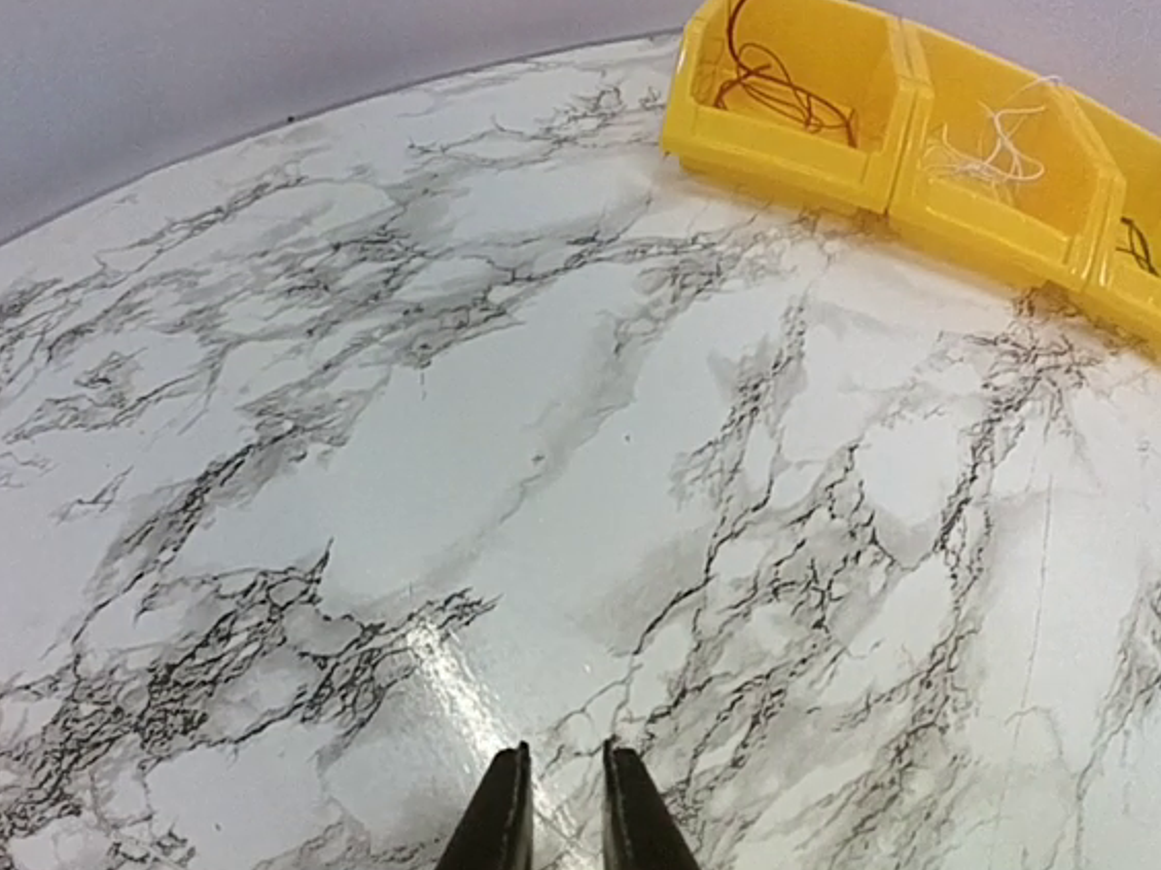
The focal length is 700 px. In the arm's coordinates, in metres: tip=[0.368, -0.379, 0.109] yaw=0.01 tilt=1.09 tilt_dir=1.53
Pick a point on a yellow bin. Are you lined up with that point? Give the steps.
Yellow bin: pixel (1030, 233)
Going straight down, the gripper lands at: (538, 822)
Gap right in the picture ≈ 0.247 m
Gap up in the picture ≈ 0.238 m
Picture right, in the arm's axes = (cos(yaw), sin(yaw)) = (cos(0.01), sin(0.01)) = (1.000, 0.010)
Picture up, in the arm's axes = (-sin(yaw), cos(yaw)) = (-0.010, 1.000)
Move = gap right · picture right + gap up · picture up = 0.247 · (1.000, 0.010) + 0.238 · (-0.010, 1.000) = (0.245, 0.240) m
New position = tip + move = (0.368, -0.379) + (0.245, 0.240) = (0.613, -0.139) m
Length of the move = √(0.245² + 0.240²) = 0.343 m
Lined up (within 0.02 m)? 0.343 ≥ 0.02, so no
